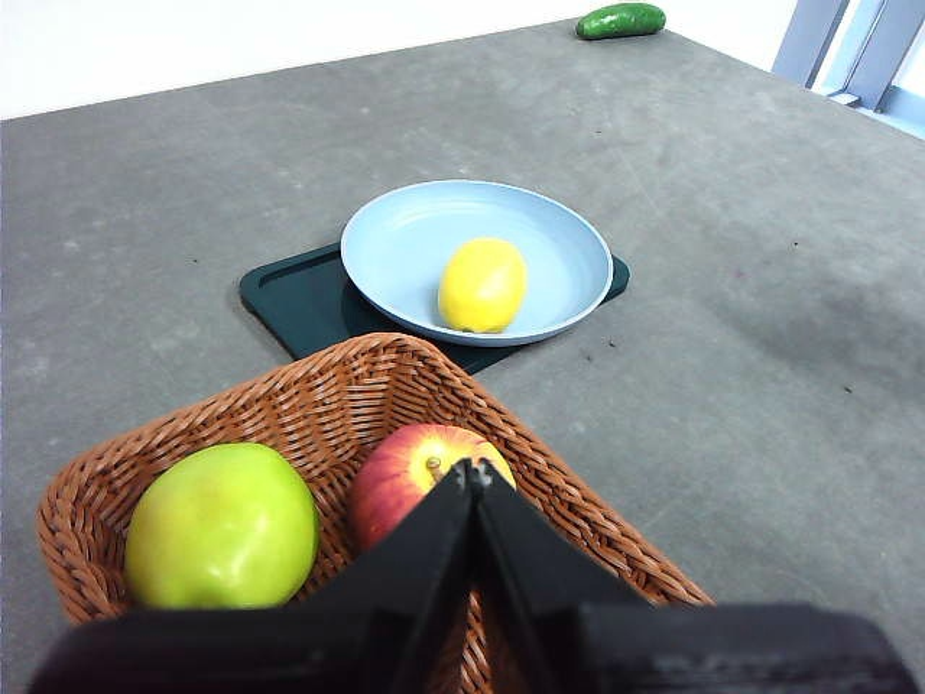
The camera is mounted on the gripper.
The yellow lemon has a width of 5.6 centimeters.
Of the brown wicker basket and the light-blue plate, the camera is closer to the brown wicker basket.
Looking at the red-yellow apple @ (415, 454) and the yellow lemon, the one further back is the yellow lemon.
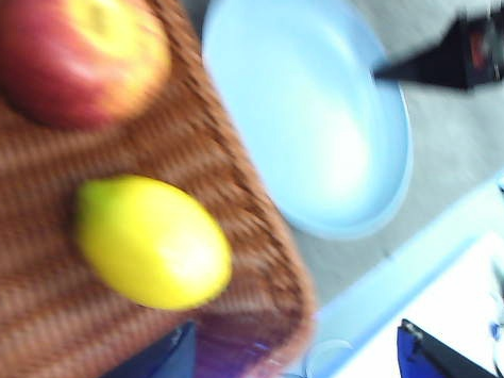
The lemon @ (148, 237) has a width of 7.0 centimeters.
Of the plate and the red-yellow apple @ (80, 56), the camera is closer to the red-yellow apple.
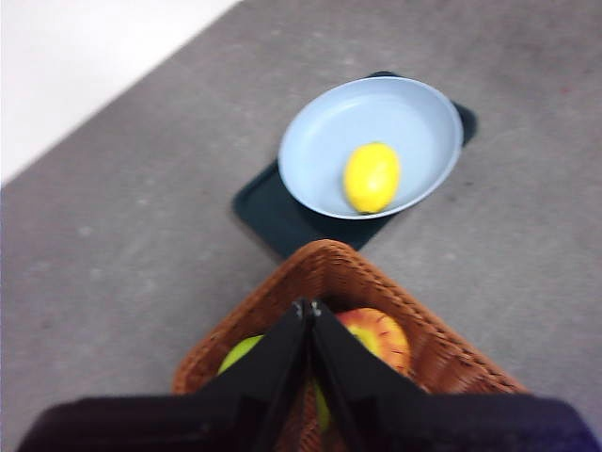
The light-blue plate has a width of 20.6 centimeters.
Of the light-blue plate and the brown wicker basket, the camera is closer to the brown wicker basket.
